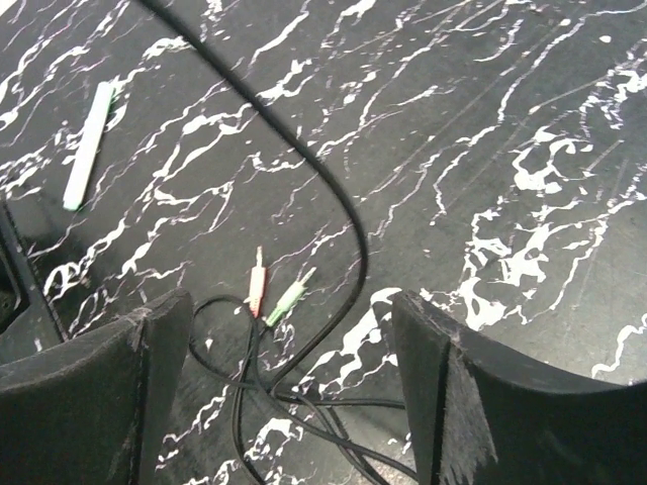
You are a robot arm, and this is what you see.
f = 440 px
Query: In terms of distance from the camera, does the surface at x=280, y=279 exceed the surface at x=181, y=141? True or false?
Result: False
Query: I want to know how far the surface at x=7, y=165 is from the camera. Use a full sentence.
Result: Measured from the camera, the surface at x=7, y=165 is 16.6 in away.
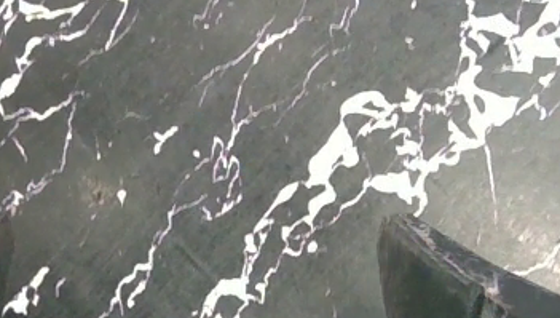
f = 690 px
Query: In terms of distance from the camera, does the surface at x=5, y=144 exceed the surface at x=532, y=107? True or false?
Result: True
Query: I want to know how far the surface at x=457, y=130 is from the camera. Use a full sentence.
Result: Measured from the camera, the surface at x=457, y=130 is 12.0 in away.
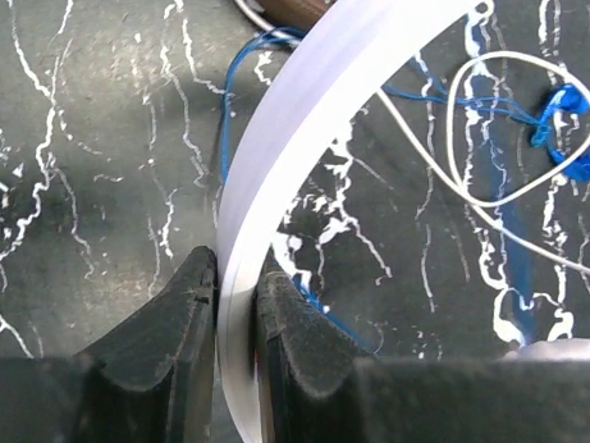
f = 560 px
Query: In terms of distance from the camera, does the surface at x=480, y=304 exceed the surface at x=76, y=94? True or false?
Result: True
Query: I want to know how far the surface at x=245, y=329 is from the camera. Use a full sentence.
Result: Measured from the camera, the surface at x=245, y=329 is 4.8 in away.
